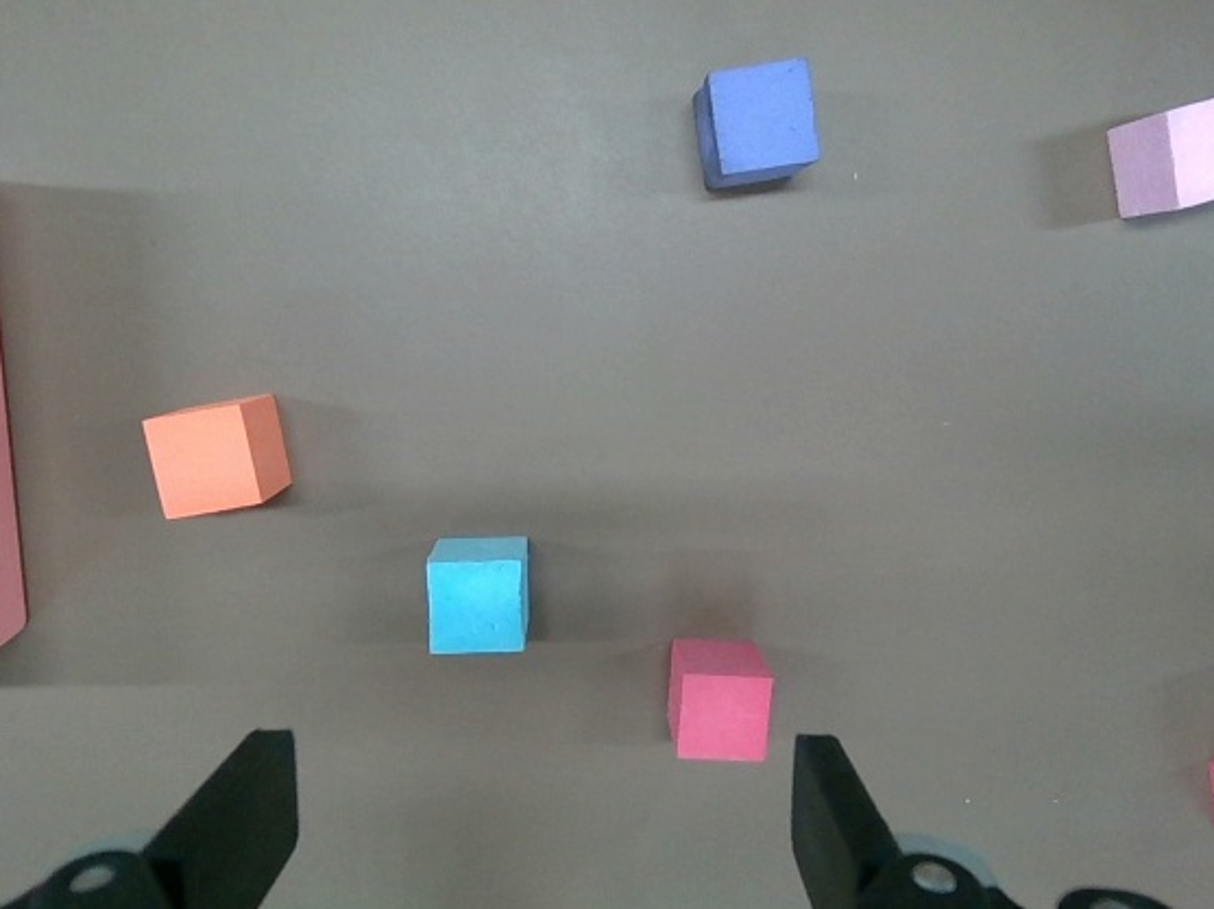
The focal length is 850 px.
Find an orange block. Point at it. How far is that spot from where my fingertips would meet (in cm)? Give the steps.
Where the fingertips would meet: pixel (548, 753), depth ≈ 16.4 cm
Orange block: pixel (216, 458), depth ≈ 50.6 cm
Forward = object depth − fingertip depth = 50.6 − 16.4 = 34.2 cm
Right of the fingertips ≈ -22.1 cm
Down from the fingertips ≈ -4.8 cm
Total distance = √(forward² + right² + down²) = √(34.2² + (-22.1)² + (-4.8)²) = 41.0 cm
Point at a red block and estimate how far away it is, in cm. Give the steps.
Pixel: (724, 698)
Edges: (718, 759), (722, 639)
Size in pixels = √((722 − 718)² + (759 − 639)²) = 120 px
Actual size ≈ 8.0 cm
Depth = focal length × actual size ÷ size in pixels = 850 × 8.0 ÷ 120 = 56.7 cm
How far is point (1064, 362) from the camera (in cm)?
57.8
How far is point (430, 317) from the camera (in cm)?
55.7
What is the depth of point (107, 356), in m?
0.553
